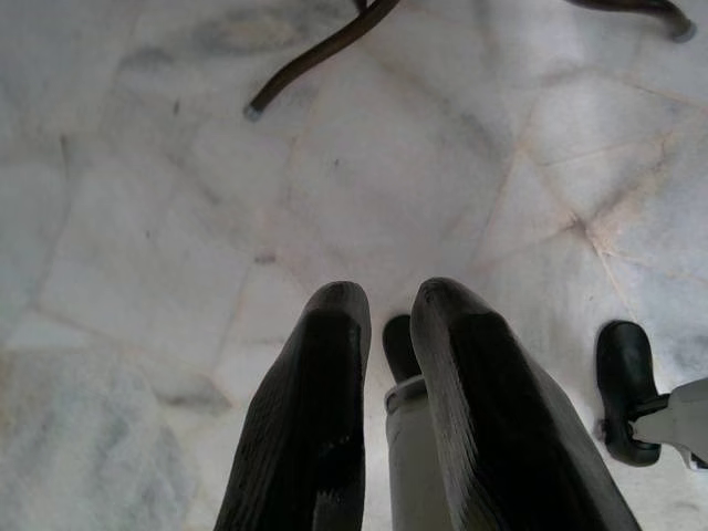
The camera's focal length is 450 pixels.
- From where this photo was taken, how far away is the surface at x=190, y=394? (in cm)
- roughly 70 cm
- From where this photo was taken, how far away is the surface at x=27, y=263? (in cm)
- roughly 76 cm
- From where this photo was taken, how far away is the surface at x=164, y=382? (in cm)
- roughly 71 cm
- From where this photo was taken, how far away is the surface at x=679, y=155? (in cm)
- roughly 64 cm
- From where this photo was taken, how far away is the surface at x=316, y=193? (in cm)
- roughly 69 cm
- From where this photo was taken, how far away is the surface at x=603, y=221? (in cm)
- roughly 65 cm
